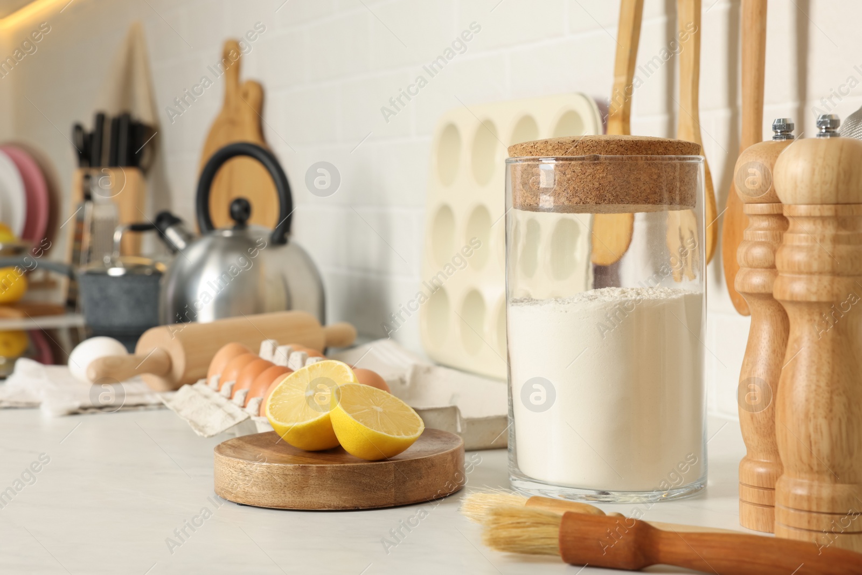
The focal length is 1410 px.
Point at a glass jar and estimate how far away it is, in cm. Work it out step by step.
Location: (607, 316)
Endpoints: (599, 135), (610, 500)
Apparent size = √((610 − 599)² + (500 − 135)²) = 365 px
Physical size ≈ 18.3 cm
Distance = focal length × physical size / apparent size = 1410 × 18.3 / 365 = 70.7 cm
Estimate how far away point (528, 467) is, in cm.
72.3
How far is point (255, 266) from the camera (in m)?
1.195
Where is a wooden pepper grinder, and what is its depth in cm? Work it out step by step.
Location: (761, 325)
Endpoints: (758, 528), (775, 122)
Apparent size = √((775 − 758)² + (528 − 122)²) = 406 px
Physical size ≈ 18.7 cm
Distance = focal length × physical size / apparent size = 1410 × 18.7 / 406 = 64.9 cm
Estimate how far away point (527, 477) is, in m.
0.724
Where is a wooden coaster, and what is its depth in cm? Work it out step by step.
Location: (336, 474)
Endpoints: (215, 476), (462, 472)
Apparent size = √((462 − 215)² + (476 − 472)²) = 247 px
Physical size ≈ 12.6 cm
Distance = focal length × physical size / apparent size = 1410 × 12.6 / 247 = 71.9 cm
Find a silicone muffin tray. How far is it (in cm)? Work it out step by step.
Location: (481, 228)
Endpoints: (455, 367), (520, 101)
Apparent size = √((520 − 455)² + (367 − 101)²) = 274 px
Physical size ≈ 21.1 cm
Distance = focal length × physical size / apparent size = 1410 × 21.1 / 274 = 108.6 cm
